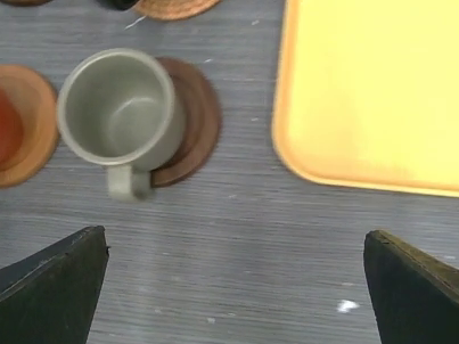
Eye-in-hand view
Query: Please state where the grey cup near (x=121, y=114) is relative to the camera as three numbers (x, y, z) in cm, using axes x right, y up, z backward.
Result: [-8.0, 4.8, -30.2]
